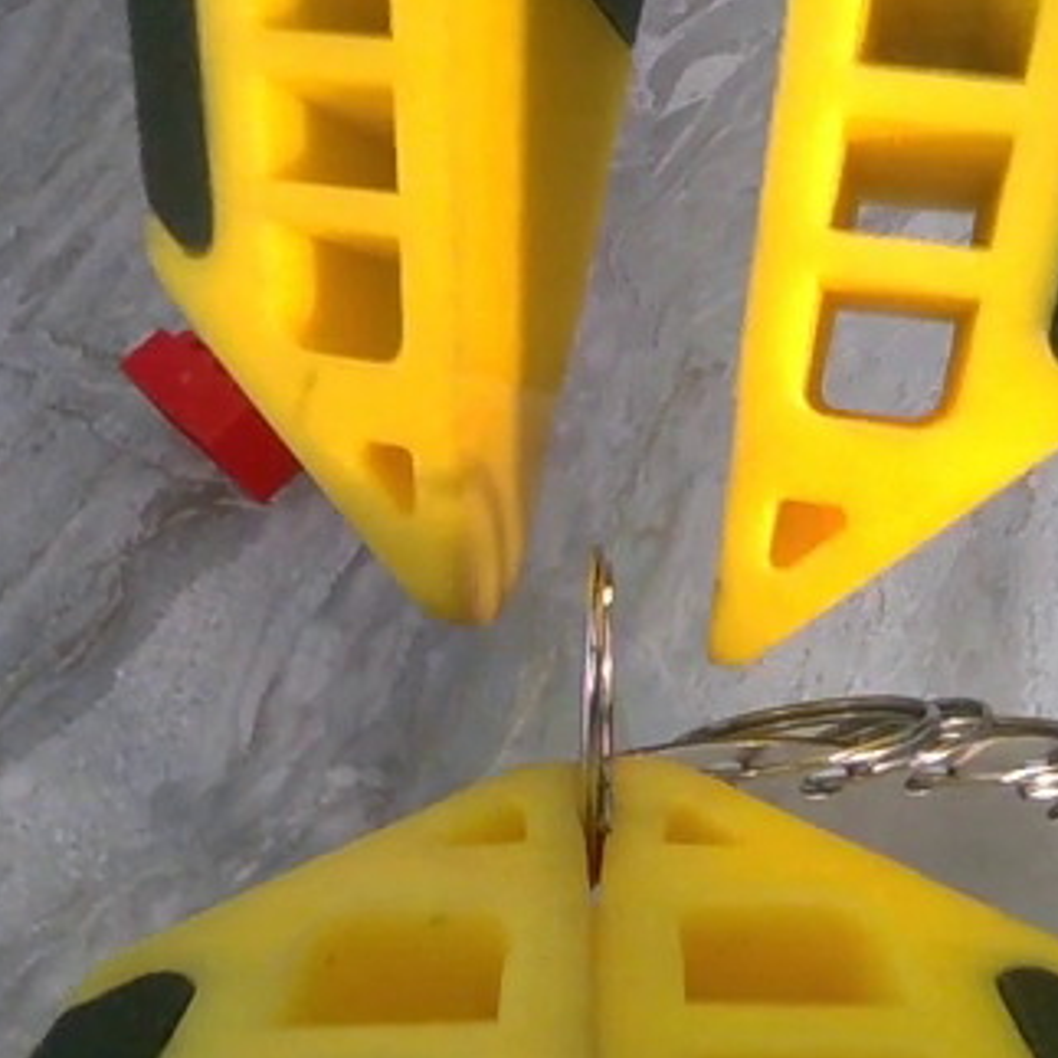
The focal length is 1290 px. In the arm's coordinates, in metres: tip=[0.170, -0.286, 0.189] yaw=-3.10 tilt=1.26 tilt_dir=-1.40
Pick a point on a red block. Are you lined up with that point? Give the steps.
Red block: pixel (178, 375)
Where the gripper would land if lowered straight down: below the image
Offset right in the image ≈ -0.186 m
Offset up in the image ≈ 0.234 m
Image right, in the arm's axes = (cos(yaw), sin(yaw)) = (cos(-3.10), sin(-3.10)) = (-0.999, -0.042)
Image up, in the arm's axes = (-sin(yaw), cos(yaw)) = (0.042, -0.999)
Move = offset right × image right + offset up × image up = -0.186 × (-0.999, -0.042) + 0.234 × (0.042, -0.999) = (0.196, -0.226) m
New position = tip + move = (0.170, -0.286) + (0.196, -0.226) = (0.366, -0.512) m
Distance to move = √(0.196² + (-0.226)²) = 0.299 m
Lined up (within 0.02 m)? 0.299 ≥ 0.02, so no
